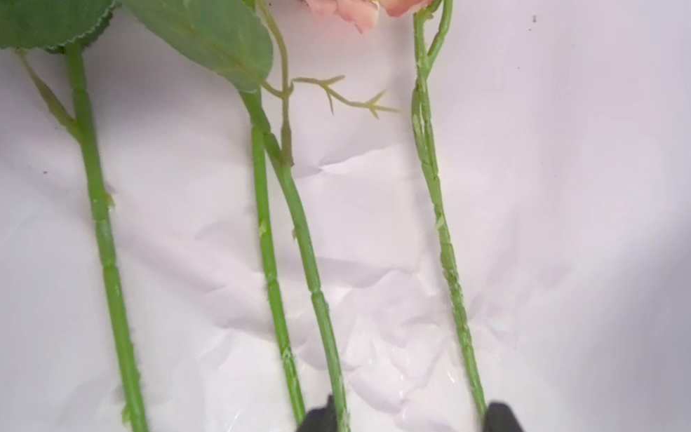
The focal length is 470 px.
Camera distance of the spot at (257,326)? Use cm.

about 19.2cm

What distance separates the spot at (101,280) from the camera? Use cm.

about 17.6cm

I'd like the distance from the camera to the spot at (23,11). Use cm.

about 14.2cm

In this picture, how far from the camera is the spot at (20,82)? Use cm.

about 16.3cm

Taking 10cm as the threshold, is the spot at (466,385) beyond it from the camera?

yep

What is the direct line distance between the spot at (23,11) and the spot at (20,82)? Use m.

about 0.029m

